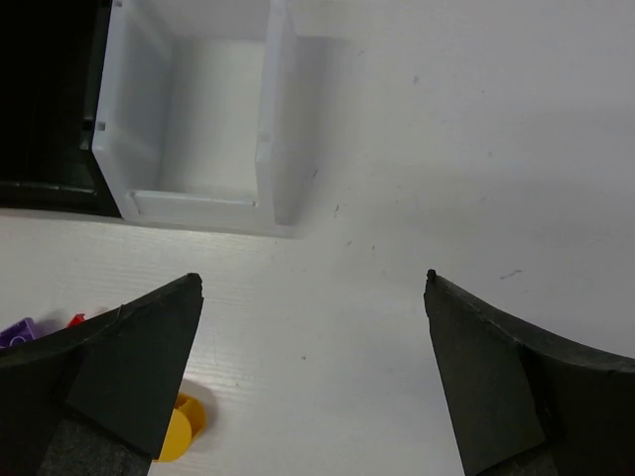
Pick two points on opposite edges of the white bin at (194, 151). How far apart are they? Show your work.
Physical span ≈ 14.8 cm
Opposite edges: (97, 116), (293, 116)
Apparent span = 293 - 97 = 196 px
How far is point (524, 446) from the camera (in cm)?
7.5
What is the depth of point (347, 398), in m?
0.31
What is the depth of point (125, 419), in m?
0.10
